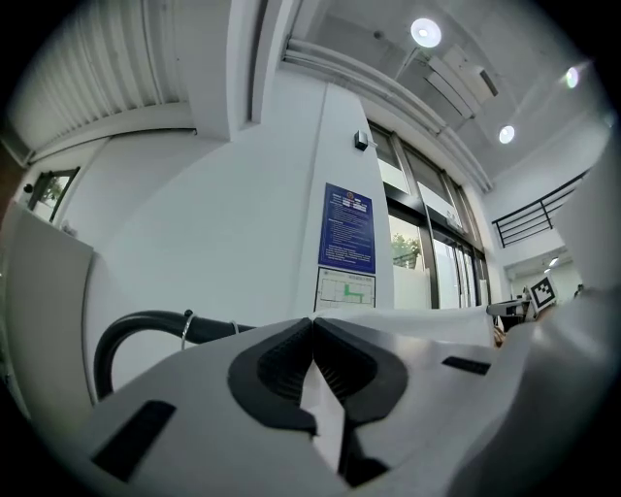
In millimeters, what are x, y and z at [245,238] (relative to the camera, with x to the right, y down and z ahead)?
(-263, -40, 555)

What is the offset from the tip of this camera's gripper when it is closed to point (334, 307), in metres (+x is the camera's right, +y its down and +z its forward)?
(0.086, 0.186, 0.456)

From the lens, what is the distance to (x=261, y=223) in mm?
592

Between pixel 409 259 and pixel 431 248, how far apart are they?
30.9 cm

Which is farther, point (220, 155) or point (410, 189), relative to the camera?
point (410, 189)

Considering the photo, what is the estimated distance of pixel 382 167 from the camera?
5.640ft

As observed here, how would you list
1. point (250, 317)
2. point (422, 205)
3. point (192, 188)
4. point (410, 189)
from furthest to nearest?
point (410, 189) → point (422, 205) → point (192, 188) → point (250, 317)

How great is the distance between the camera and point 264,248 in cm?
56.6

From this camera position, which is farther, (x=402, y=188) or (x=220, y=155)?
(x=402, y=188)

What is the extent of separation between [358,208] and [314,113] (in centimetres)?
102.7

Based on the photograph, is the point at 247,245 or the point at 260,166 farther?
the point at 260,166

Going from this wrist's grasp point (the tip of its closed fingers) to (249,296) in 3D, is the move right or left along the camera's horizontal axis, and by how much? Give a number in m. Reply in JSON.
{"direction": "left", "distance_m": 0.229}

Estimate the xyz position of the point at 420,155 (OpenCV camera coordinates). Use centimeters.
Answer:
(240.4, -203.4, 246.0)

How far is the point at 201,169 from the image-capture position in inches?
23.12

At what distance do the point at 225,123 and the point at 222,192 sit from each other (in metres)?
0.43

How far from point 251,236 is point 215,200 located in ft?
0.80

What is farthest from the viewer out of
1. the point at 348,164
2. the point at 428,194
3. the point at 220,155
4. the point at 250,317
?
the point at 428,194

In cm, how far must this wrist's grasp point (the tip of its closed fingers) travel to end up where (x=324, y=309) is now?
48.2

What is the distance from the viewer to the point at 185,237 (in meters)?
0.49

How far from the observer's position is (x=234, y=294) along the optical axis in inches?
18.97

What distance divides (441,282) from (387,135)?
2697 mm

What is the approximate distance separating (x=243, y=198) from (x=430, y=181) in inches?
134.64

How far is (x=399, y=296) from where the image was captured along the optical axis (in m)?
1.10

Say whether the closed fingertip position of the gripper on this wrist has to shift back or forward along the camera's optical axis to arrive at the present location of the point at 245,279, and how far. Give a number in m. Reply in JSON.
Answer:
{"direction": "forward", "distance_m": 0.401}

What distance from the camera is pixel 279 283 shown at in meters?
0.54

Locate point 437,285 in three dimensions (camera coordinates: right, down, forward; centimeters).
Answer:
(126.4, 37.8, 118.2)

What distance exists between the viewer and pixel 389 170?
1753mm
